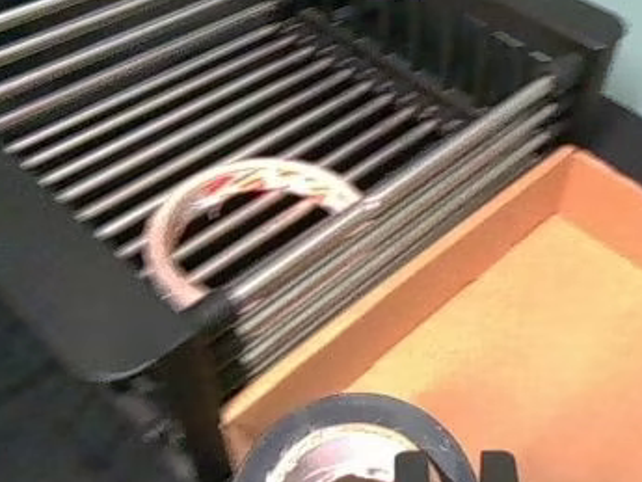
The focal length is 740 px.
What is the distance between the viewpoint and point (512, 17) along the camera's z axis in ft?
1.06

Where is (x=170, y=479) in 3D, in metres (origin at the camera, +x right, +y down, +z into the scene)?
(-0.052, 0.084, 0.265)

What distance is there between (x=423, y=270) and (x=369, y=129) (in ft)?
0.44

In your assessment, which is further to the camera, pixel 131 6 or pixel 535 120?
pixel 131 6

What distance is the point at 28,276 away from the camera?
0.22 m

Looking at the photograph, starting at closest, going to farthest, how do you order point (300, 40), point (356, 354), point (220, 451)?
point (220, 451)
point (356, 354)
point (300, 40)

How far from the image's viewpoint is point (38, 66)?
1.261 ft

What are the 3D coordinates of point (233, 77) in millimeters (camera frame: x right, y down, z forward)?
(-48, -92, 422)

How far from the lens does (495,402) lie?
27.7cm

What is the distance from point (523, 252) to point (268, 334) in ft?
0.47

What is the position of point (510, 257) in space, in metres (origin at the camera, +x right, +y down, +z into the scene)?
(0.087, 0.008, 0.330)

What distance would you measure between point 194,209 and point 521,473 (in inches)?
7.08

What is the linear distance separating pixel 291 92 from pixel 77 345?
0.24 meters

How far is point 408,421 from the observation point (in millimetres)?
185

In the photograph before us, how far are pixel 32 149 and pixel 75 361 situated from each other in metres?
0.21

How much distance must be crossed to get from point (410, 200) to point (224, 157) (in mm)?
140

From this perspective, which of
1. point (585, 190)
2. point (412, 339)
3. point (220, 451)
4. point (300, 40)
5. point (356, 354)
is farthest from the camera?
point (300, 40)

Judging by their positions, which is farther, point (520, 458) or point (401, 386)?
point (401, 386)

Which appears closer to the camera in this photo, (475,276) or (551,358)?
(551,358)

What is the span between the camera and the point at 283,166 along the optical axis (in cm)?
34.2

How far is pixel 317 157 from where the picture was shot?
1.251ft

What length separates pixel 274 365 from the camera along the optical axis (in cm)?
25.3

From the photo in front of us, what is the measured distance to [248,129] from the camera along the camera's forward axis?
1.249ft
